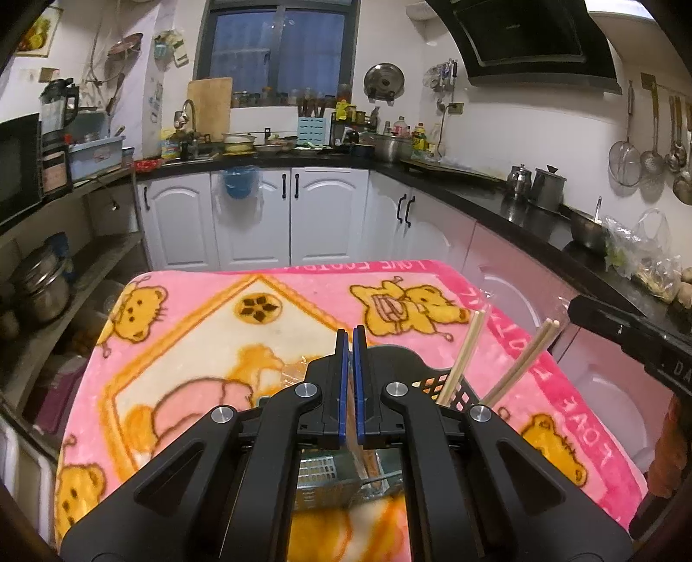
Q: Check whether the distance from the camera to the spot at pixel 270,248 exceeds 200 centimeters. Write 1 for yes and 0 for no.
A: 0
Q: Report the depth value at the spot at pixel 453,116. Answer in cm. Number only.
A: 136.7
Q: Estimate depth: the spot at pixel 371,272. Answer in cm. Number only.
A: 60.8
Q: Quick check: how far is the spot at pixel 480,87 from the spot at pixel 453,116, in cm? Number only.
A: 29.7
